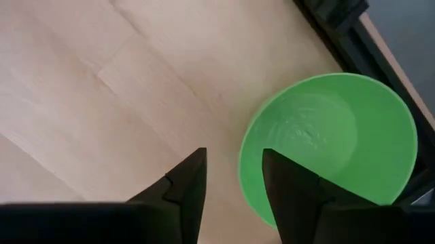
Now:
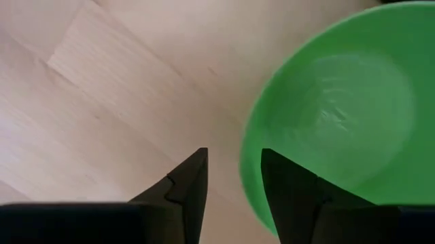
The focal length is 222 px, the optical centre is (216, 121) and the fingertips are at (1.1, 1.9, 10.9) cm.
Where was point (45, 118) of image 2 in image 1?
[86, 118]
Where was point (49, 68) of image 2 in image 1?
[98, 79]
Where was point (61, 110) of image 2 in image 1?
[101, 112]
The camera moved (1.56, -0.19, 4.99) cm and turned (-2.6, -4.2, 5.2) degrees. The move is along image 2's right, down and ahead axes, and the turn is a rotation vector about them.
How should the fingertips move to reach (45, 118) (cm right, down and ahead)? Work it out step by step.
In image 1: (86, 118)
Lens distortion: small
Corrected for the turn = (86, 118) rotated by (2.6, 4.2, -5.2) degrees = (107, 119)
Parallax in x = 107 − 45 = 62 px
Pixels from centre = 107 − 216 = -109 px
Depth = (focal length × move right − pixels from centre × move ahead) ÷ parallax = (222 × 1.56 − (-109) × 4.99) ÷ 62 = (346.32 − (-543.91)) ÷ 62 = 890.23 ÷ 62 = 14.4 cm
Right of the camera ≈ -11.3 cm
Down from the camera ≈ -0.2 cm
From the fingertips = (right, down, depth) − fingertips = (-11.3, -0.2, 14.4) − (1.1, 1.9, 10.9) = (-12.4, -2.1, 3.5) cm
Between the fingers? no
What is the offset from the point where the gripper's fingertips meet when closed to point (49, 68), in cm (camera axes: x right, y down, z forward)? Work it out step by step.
In image 1: (98, 79)
Lens distortion: small
Corrected for the turn = (98, 79) rotated by (2.6, 4.2, -5.2) degrees = (114, 80)
Parallax in x = 114 − 49 = 65 px
Pixels from centre = 114 − 216 = -102 px
Depth = (focal length × move right − pixels from centre × move ahead) ÷ parallax = (222 × 1.56 − (-102) × 4.99) ÷ 65 = (346.32 − (-508.98)) ÷ 65 = 855.3 ÷ 65 = 13.2 cm
Right of the camera ≈ -10.1 cm
Down from the camera ≈ -3.2 cm
From the fingertips = (right, down, depth) − fingertips = (-10.1, -3.2, 13.2) − (1.1, 1.9, 10.9) = (-11.2, -5.1, 2.3) cm
Between the fingers? no
